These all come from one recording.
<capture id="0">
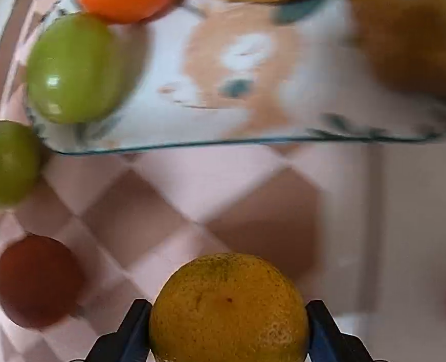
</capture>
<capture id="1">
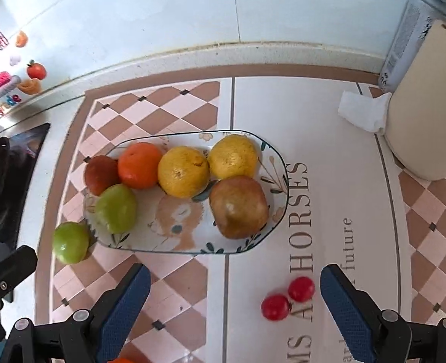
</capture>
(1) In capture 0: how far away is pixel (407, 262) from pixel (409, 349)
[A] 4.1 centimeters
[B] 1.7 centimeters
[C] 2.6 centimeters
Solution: [A] 4.1 centimeters
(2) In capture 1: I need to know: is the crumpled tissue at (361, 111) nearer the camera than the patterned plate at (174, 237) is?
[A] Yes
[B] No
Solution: [B] No
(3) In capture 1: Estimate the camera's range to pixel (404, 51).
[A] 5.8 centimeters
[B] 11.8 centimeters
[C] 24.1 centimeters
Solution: [C] 24.1 centimeters
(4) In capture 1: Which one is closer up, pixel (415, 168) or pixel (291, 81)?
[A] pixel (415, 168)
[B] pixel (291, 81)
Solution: [A] pixel (415, 168)
